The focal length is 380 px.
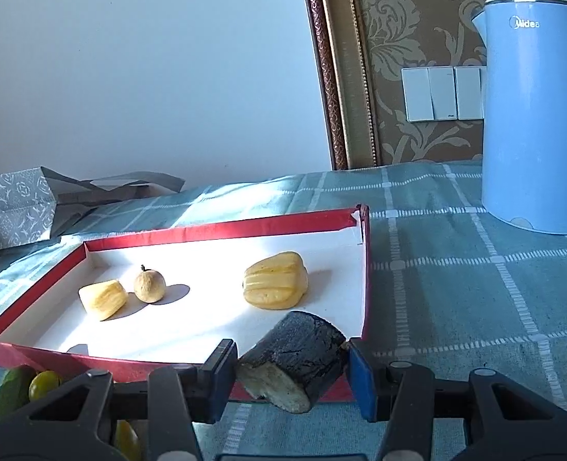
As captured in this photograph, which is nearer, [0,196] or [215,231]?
[215,231]

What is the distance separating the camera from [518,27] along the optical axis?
0.267 metres

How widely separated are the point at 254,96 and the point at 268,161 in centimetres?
12.9

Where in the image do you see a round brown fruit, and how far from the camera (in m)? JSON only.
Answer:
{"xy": [148, 285], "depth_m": 0.308}

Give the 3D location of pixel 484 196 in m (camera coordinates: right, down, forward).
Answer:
(0.218, -0.040, 0.379)

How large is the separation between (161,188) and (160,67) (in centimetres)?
27.4

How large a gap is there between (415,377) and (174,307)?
9.95 inches

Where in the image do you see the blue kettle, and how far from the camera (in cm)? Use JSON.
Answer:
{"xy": [547, 117], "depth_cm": 28.1}

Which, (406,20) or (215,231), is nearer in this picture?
(215,231)

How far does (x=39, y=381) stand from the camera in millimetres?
196

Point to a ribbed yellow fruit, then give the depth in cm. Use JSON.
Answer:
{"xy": [277, 280], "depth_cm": 27.7}

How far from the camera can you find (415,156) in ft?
2.017

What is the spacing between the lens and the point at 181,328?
27.8 cm

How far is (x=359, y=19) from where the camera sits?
53.5 cm

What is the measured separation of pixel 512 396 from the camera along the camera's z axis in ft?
0.228

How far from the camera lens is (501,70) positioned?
1.012ft

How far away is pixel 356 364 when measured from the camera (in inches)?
4.39

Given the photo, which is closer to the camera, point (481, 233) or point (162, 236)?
point (481, 233)

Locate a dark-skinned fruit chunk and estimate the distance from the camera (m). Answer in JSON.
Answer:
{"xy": [295, 361], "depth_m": 0.116}

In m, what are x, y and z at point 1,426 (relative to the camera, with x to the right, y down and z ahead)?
(-0.055, 0.037, 0.052)

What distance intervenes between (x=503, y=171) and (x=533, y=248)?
0.286 ft

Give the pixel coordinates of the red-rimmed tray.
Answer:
(169, 356)
